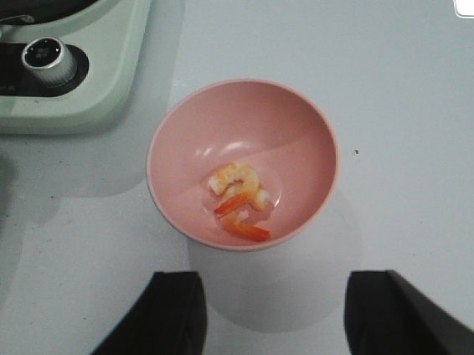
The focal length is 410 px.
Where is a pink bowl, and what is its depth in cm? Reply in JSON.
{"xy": [257, 123], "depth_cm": 33.5}
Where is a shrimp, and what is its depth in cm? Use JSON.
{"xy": [235, 172], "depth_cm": 33.0}
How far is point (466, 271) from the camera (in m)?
0.310
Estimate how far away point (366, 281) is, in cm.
10.4
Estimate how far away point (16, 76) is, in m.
0.321
